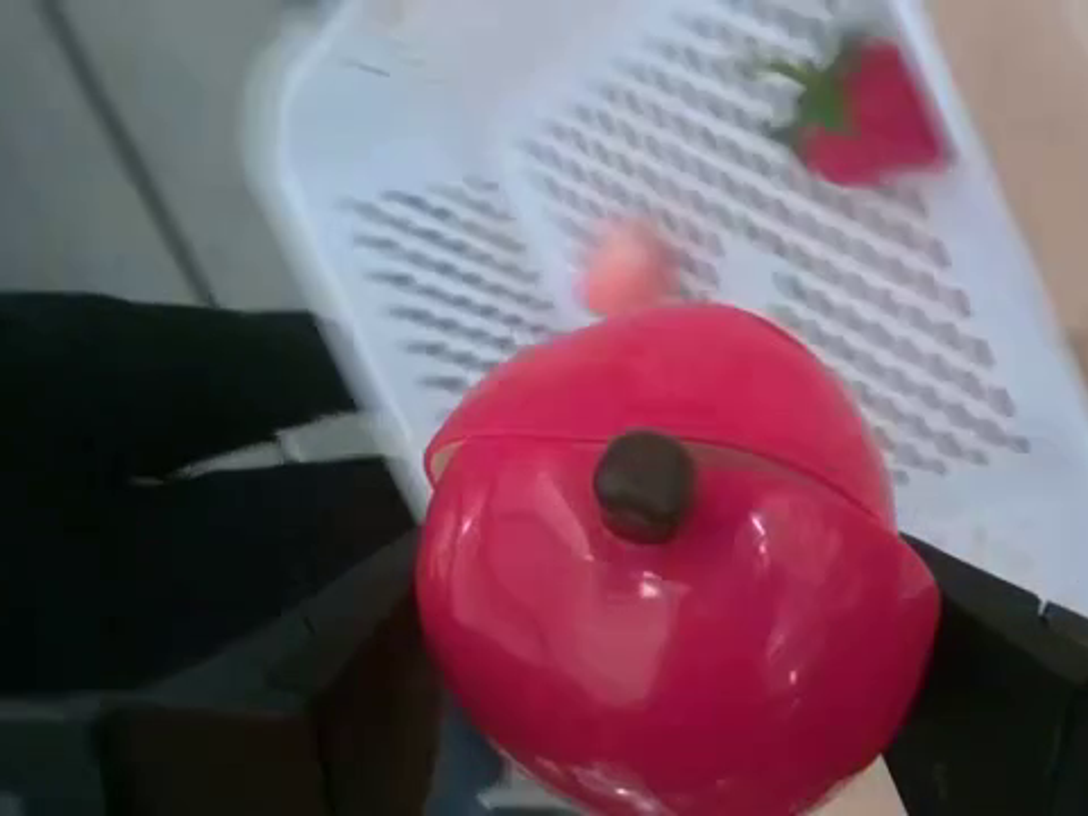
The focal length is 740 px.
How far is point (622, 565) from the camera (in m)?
0.068
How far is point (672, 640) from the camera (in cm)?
6.7
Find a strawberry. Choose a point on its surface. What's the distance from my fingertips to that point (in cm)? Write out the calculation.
Where the fingertips would meet: pixel (644, 536), depth ≈ 10.9 cm
Strawberry: pixel (860, 137), depth ≈ 18.8 cm
Ahead = object depth − fingertip depth = 18.8 − 10.9 = 7.9 cm
Right of the fingertips ≈ 6.3 cm
Down from the fingertips ≈ -8.9 cm
Straight-line distance = √(ahead² + right² + down²) = √(7.9² + 6.3² + (-8.9)²) = 13.5 cm
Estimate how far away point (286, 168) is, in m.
0.194
